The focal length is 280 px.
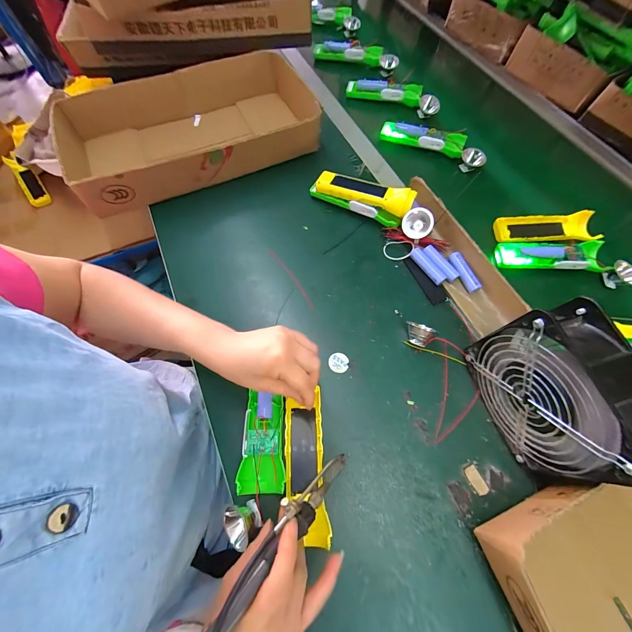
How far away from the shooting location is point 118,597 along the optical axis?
17.1cm

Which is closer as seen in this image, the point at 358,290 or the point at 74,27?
the point at 358,290

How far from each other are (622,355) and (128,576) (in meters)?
0.40

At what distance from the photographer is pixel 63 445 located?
0.575ft

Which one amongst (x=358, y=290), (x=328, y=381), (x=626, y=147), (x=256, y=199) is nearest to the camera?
(x=328, y=381)

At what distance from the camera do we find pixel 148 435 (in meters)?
0.22

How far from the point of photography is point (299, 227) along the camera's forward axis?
0.47 metres

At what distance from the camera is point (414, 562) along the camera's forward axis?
298mm

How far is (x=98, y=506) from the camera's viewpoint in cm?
18.1

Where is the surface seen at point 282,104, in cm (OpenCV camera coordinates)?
(-7.1, -44.2, 58.9)

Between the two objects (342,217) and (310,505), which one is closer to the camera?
(310,505)

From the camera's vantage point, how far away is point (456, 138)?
54.4 centimetres

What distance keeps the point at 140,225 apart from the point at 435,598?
845 millimetres

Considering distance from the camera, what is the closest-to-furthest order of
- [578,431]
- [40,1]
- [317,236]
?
1. [578,431]
2. [317,236]
3. [40,1]

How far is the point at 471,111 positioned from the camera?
30.73 inches

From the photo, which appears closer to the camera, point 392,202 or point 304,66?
point 392,202

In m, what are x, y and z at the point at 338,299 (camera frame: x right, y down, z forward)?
(0.033, -0.025, 0.423)

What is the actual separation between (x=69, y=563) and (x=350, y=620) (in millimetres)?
265

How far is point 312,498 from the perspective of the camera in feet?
0.87

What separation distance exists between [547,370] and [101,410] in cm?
37.2

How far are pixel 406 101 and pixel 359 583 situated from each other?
0.82 m

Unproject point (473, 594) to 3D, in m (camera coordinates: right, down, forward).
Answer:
(0.159, 0.282, 0.286)

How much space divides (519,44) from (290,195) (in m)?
0.68
